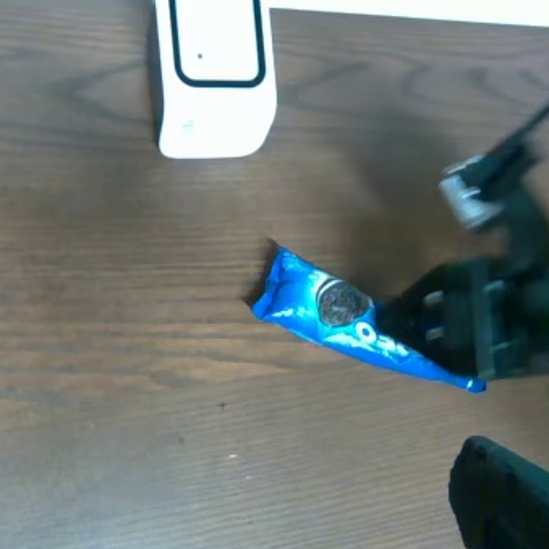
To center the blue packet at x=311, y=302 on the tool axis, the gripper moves 8.3cm to the right and 11.3cm down.
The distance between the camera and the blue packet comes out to 38.7cm.
